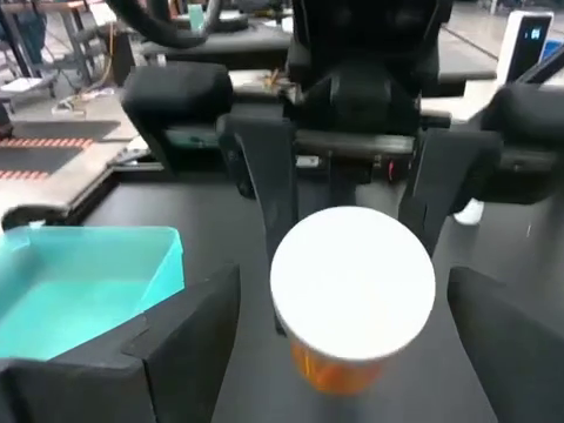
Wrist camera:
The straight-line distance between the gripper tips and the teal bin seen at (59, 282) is 41.3 centimeters.
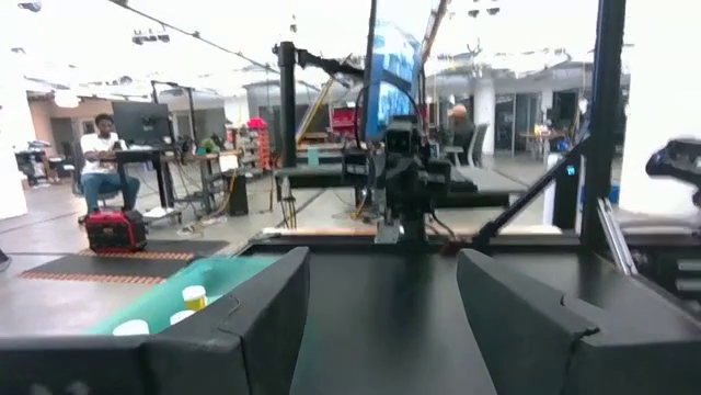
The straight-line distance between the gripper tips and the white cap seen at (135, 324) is 38.9 centimeters.
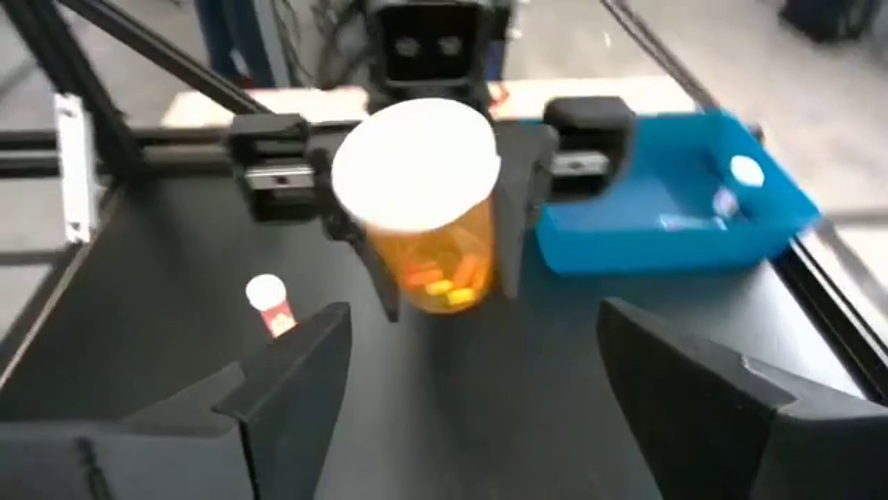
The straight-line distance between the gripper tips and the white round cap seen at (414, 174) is 4.5 centimeters.
